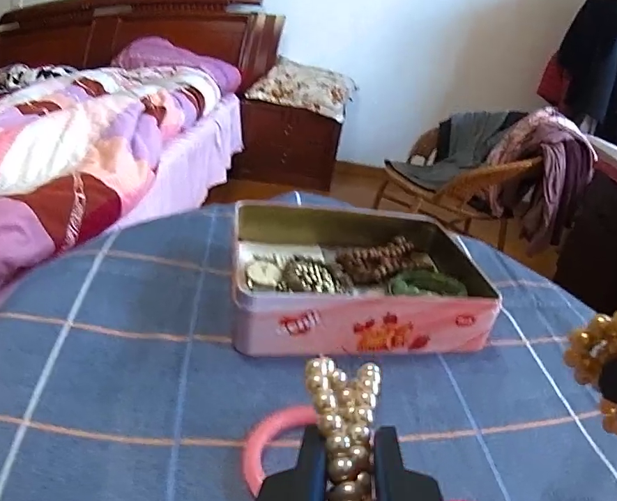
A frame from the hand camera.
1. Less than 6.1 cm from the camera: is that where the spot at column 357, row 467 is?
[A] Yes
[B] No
B
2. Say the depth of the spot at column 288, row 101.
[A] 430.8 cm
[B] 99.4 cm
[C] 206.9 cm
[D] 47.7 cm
C
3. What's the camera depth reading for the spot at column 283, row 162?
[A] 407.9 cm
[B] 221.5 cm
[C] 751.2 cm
B
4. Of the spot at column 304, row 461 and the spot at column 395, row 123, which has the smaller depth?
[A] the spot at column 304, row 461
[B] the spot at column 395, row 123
A
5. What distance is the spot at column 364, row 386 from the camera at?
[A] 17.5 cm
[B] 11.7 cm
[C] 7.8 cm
B
